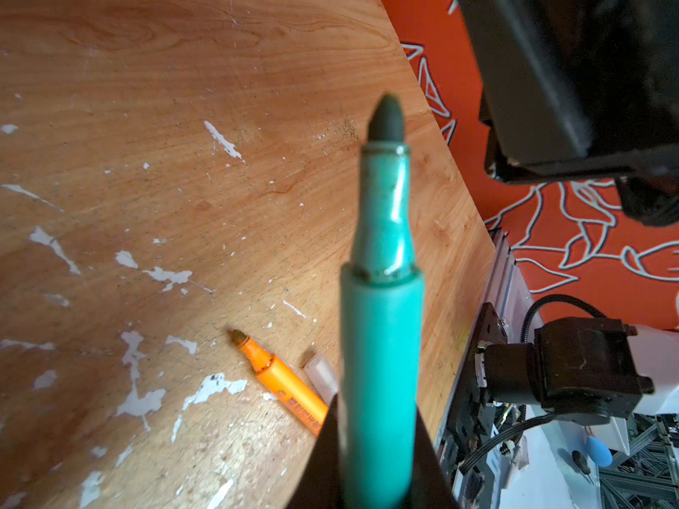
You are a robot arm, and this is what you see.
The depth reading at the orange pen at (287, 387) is 17 cm.
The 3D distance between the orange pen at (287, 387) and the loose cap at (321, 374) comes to 3 cm.
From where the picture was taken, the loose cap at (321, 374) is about 19 cm away.
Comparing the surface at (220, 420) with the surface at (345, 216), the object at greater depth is the surface at (345, 216).
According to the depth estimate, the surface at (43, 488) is 12 cm from the camera.
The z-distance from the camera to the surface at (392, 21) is 50 cm.
